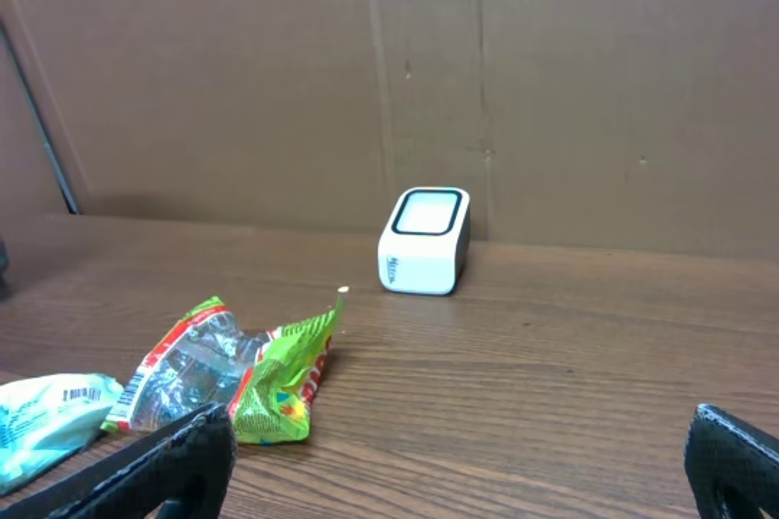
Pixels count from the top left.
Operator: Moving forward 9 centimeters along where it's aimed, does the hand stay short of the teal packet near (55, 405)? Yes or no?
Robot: yes
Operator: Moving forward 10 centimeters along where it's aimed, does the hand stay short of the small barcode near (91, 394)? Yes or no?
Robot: yes
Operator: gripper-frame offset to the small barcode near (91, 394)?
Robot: left: 275 millimeters, down: 166 millimeters and forward: 198 millimeters
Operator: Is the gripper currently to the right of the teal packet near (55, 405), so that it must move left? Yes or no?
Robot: yes
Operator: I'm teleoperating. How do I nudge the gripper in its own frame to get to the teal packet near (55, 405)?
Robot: left: 290 millimeters, down: 164 millimeters and forward: 184 millimeters
